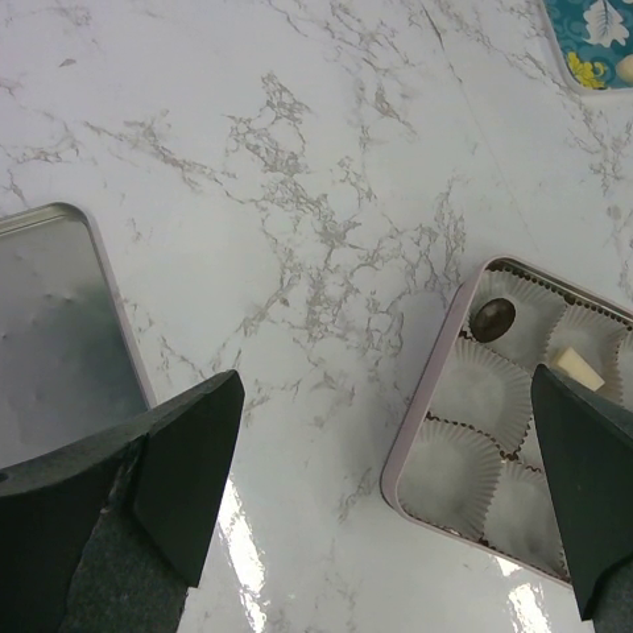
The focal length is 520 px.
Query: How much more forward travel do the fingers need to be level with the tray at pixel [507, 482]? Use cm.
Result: 5.2 centimeters
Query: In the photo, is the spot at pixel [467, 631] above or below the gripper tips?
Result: below
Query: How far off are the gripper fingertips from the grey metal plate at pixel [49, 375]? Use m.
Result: 0.292 meters
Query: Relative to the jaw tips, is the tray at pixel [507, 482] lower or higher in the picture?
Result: lower
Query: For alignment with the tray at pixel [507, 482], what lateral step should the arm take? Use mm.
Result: 79 millimeters right
